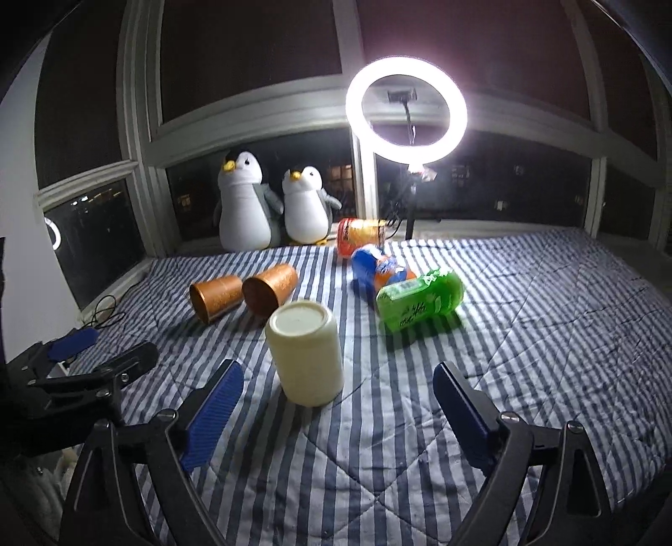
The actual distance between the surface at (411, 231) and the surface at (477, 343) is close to 36.7 cm.
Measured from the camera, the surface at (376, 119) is 53.9 cm away.
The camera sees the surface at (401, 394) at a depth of 26.0 cm.
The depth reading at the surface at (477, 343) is 30.5 cm.
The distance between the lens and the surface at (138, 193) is 63.6 cm.
